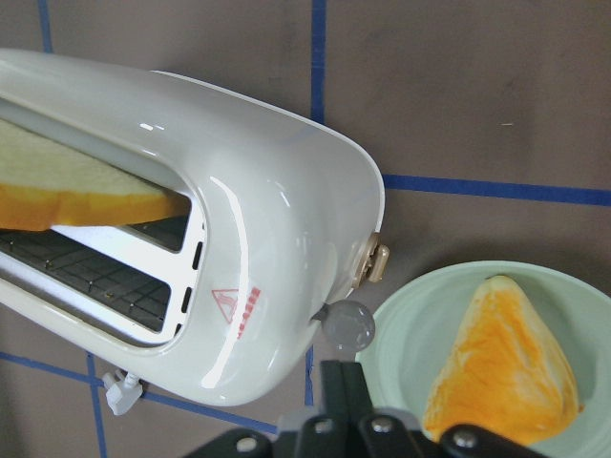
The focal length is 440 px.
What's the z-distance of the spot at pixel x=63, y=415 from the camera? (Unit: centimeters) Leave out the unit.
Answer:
50.8
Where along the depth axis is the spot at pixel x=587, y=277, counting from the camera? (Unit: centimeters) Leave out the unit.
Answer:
28.9
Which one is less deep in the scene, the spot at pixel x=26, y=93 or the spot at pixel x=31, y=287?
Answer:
spot at pixel x=26, y=93
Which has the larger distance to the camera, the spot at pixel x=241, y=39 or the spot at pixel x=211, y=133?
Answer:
spot at pixel x=241, y=39
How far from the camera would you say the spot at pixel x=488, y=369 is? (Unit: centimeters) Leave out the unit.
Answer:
27.9
